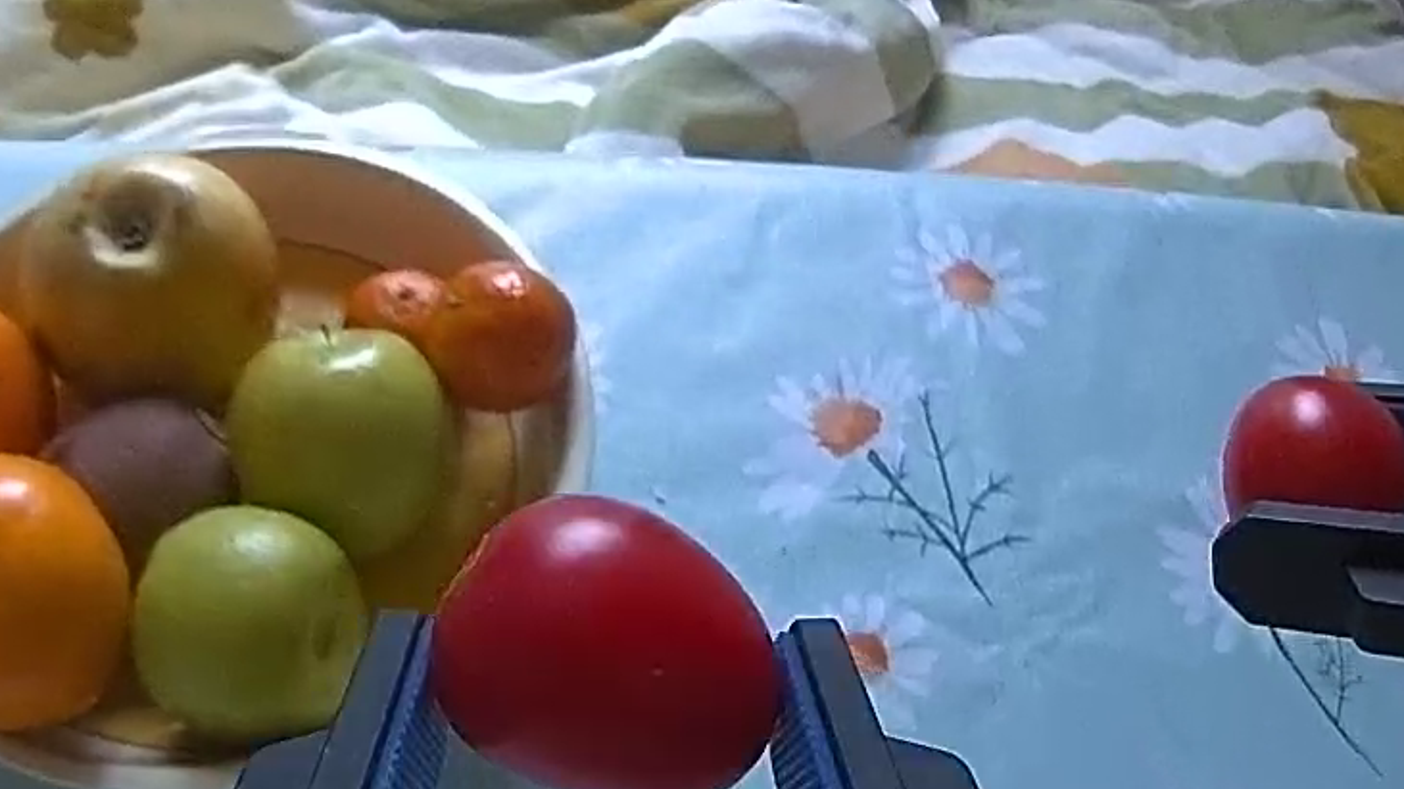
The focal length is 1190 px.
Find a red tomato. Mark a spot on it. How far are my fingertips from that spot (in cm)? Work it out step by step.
Where the fingertips would meet: pixel (607, 655), depth ≈ 13.1 cm
Red tomato: pixel (602, 657), depth ≈ 10.4 cm
Forward = object depth - fingertip depth = 10.4 - 13.1 = -2.7 cm
Right of the fingertips ≈ 0.0 cm
Down from the fingertips ≈ -0.7 cm
Distance = √(forward² + right² + down²) = √((-2.7)² + 0.0² + (-0.7)²) = 2.8 cm
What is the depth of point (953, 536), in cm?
31.5
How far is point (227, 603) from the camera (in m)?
0.230
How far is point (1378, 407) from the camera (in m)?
0.153
